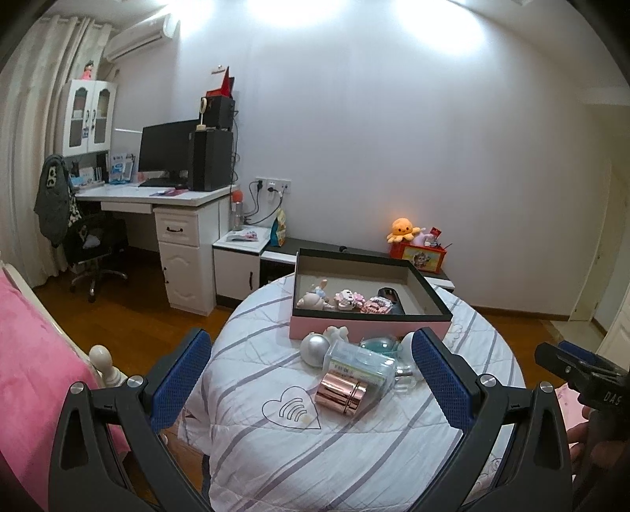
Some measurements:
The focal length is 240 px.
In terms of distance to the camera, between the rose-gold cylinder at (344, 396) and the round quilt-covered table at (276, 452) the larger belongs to the rose-gold cylinder.
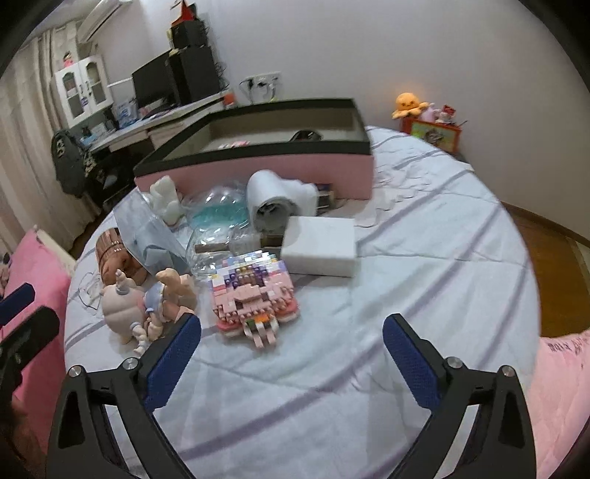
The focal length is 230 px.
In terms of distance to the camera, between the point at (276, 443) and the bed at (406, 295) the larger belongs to the bed at (406, 295).
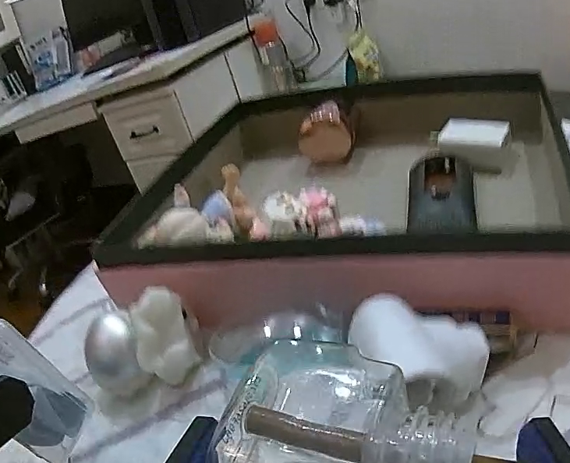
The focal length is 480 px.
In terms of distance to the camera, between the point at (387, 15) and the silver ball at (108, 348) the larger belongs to the point at (387, 15).
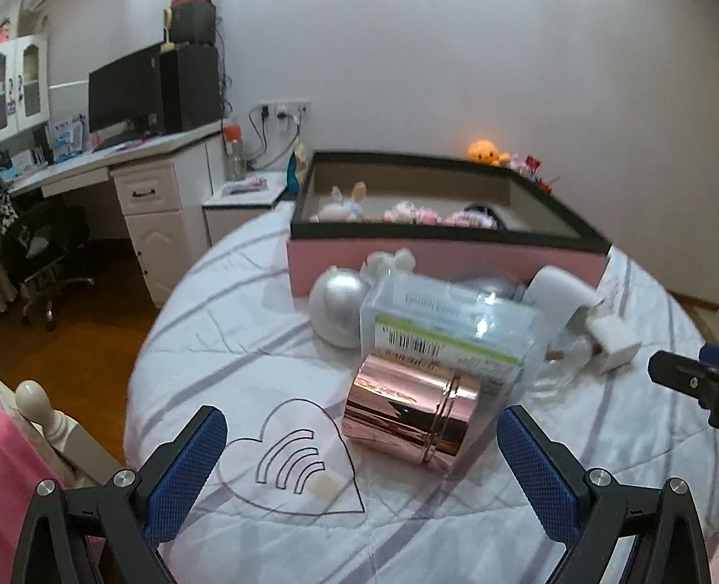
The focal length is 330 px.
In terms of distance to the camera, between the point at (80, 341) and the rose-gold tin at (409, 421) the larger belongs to the point at (80, 341).
